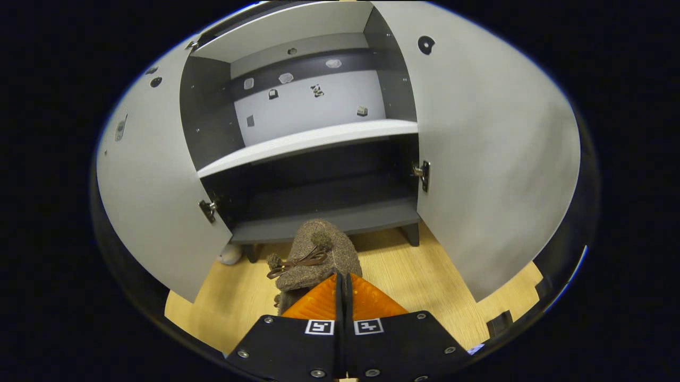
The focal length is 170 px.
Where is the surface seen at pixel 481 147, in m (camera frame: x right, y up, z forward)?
(0.152, 0.059, 0.130)

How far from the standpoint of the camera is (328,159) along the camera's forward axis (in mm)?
564

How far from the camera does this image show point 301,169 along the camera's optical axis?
57.6cm

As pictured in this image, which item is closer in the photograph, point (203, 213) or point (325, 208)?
point (203, 213)

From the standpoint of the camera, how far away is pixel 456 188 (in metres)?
0.199

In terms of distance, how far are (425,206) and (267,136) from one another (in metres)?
0.562

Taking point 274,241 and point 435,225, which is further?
point 274,241

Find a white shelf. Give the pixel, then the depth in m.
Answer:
(308, 143), 0.280 m

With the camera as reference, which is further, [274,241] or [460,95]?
[274,241]

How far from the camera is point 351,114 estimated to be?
516mm

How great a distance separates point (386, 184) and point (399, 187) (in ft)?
0.141

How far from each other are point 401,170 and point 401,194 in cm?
10.3

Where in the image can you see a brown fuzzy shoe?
[313,257]

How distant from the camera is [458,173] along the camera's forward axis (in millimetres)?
187

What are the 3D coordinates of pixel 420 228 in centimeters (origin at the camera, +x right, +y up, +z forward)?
(23.7, -11.4, 45.6)

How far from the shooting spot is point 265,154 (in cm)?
29.2

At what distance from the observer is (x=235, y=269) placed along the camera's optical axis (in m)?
0.394

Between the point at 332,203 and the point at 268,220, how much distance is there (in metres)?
0.174

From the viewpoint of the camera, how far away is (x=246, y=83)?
41.3cm
